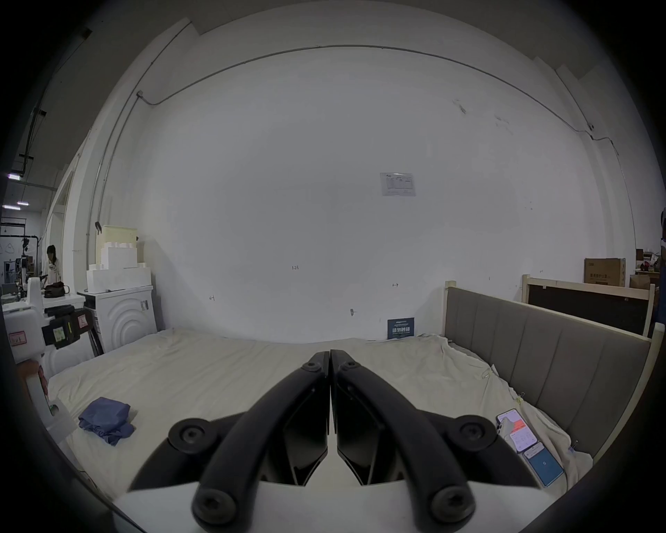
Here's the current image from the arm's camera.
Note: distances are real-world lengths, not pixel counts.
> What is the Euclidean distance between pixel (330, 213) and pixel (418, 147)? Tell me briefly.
Roughly 0.793 m in a straight line.
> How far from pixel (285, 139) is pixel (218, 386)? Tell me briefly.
~1.484 m
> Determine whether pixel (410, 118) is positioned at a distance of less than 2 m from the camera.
yes
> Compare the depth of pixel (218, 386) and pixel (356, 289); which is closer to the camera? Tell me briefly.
pixel (218, 386)
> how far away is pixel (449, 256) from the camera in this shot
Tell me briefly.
Somewhere near 1.138 m.
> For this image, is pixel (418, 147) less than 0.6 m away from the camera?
no
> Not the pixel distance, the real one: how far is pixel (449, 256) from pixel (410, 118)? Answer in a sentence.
They're about 1.051 m apart.
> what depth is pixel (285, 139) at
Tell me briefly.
Approximately 1.173 m.
